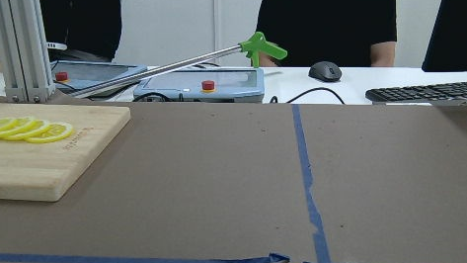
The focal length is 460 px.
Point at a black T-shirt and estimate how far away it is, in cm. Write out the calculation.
Position in the image: (320, 21)
Edge pixels: (260, 11), (395, 11)
Size in pixels = 395 - 260 = 135 px
Real size ≈ 46.0 cm
Depth = focal length × real size / size in pixels = 460 × 46.0 / 135 = 156.7 cm
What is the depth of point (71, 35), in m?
1.552
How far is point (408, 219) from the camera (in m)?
0.401
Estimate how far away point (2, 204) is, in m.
0.426
